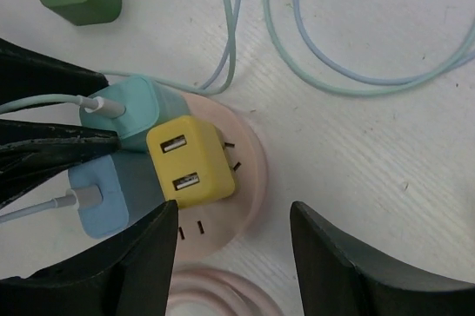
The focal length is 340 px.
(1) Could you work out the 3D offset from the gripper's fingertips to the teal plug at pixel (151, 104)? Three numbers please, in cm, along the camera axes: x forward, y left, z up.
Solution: (0.9, 3.8, 4.8)
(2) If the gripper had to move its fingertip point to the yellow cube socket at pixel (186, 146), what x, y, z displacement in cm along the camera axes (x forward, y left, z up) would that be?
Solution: (0.1, 2.1, 2.8)
